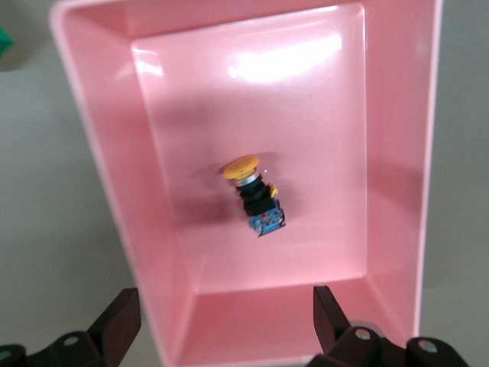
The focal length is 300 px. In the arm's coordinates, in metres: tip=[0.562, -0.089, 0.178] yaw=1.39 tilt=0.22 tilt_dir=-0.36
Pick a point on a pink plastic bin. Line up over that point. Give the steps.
Pink plastic bin: pixel (318, 87)
Spot straight below the gripper: (240, 194)
Gap right in the image: about 0.078 m
Gap up in the image: about 0.104 m
Image right, in the arm's axes = (cos(yaw), sin(yaw)) = (cos(1.39), sin(1.39)) = (0.180, 0.984)
Image up, in the arm's axes = (-sin(yaw), cos(yaw)) = (-0.984, 0.180)
Move = gap right * image right + gap up * image up = 0.078 * (0.180, 0.984) + 0.104 * (-0.984, 0.180) = (-0.088, 0.095) m
New position = tip + move = (0.562, -0.089) + (-0.088, 0.095) = (0.474, 0.006) m
Distance to move = sqrt((-0.088)^2 + 0.095^2) = 0.129 m
Lined up before moving (within 0.02 m)? 0.129 >= 0.02, so no
